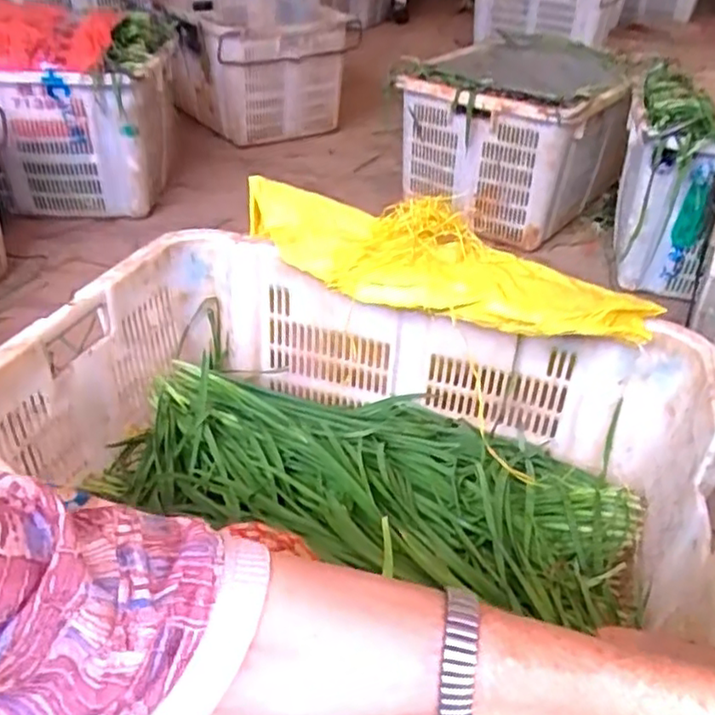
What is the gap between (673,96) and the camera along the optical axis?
1389 mm

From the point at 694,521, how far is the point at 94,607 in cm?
56.7

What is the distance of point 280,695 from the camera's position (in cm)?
25.4

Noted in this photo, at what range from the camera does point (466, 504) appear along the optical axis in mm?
730

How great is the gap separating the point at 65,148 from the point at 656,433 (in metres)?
1.59

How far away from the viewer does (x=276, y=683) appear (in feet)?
0.83

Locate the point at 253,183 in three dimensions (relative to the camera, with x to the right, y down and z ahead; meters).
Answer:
(-0.132, -0.221, 0.860)

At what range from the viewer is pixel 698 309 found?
41.16 inches

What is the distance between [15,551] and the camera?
8.26 inches

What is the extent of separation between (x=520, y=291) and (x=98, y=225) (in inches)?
55.00

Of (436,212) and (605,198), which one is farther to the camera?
(605,198)

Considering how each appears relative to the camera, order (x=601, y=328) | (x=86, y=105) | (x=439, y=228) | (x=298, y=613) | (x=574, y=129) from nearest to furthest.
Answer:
1. (x=298, y=613)
2. (x=601, y=328)
3. (x=439, y=228)
4. (x=574, y=129)
5. (x=86, y=105)

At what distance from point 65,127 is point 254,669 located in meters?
1.76

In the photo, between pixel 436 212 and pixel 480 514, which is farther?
pixel 436 212

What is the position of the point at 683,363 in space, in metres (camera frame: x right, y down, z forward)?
(0.352, 0.007, 0.733)

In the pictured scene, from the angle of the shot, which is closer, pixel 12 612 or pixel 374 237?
pixel 12 612

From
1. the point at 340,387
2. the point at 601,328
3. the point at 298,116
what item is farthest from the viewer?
the point at 298,116

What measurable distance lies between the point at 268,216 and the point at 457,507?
0.44m

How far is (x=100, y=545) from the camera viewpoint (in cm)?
23.1

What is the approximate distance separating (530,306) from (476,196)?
0.92 meters

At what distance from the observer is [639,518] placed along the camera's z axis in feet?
2.50

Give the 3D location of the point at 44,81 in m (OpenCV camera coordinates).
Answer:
(-0.794, -0.701, 1.722)

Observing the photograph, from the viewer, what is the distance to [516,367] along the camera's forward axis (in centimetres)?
81.8
